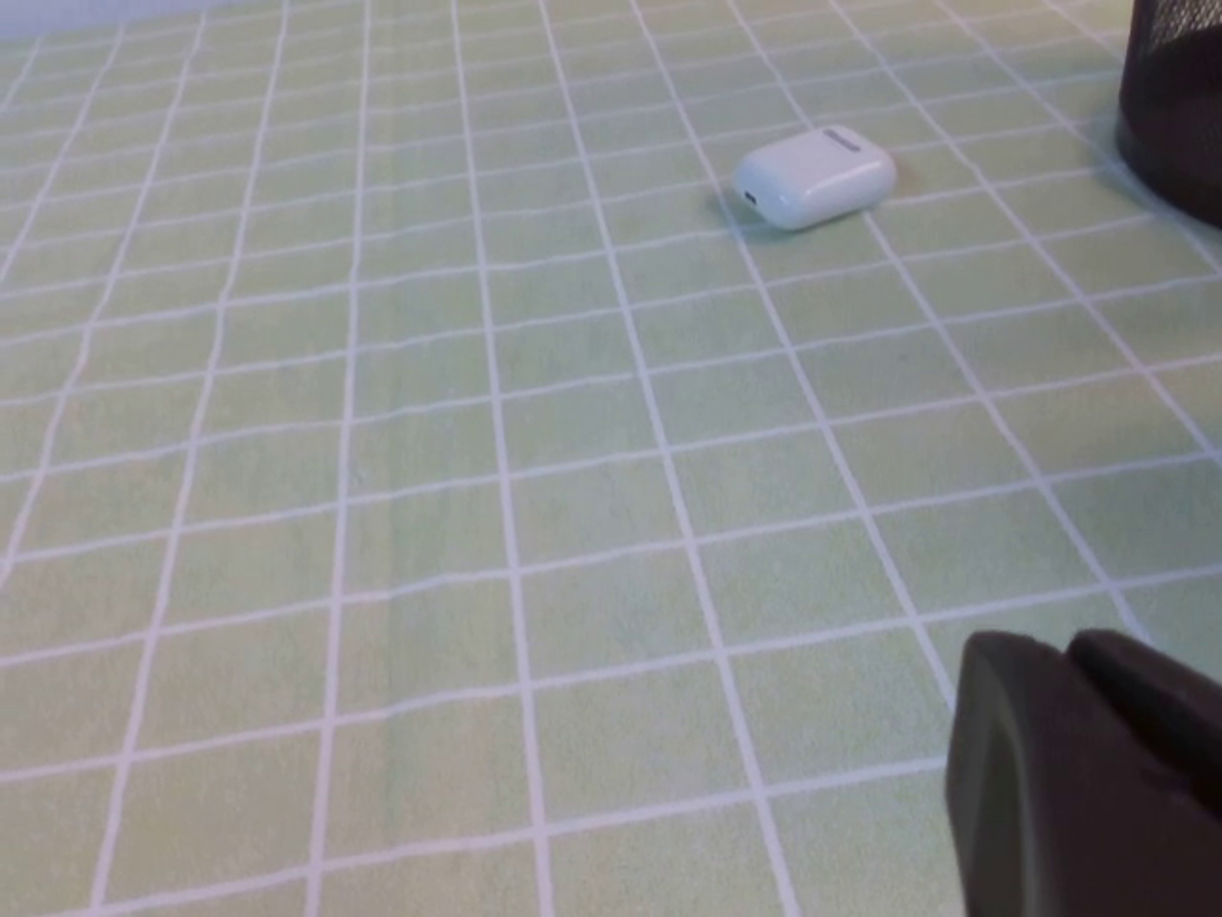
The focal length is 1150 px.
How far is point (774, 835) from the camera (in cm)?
24.7
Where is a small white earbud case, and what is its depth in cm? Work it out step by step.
Location: (816, 176)
Endpoints: (746, 200), (886, 153)
Size in the image = √((886 − 746)² + (200 − 153)²) = 148 px
Physical size ≈ 5.3 cm
Depth = focal length × physical size ÷ size in the image = 1150 × 5.3 ÷ 148 = 41.2 cm
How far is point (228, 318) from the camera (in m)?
0.431
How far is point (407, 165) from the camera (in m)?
0.512
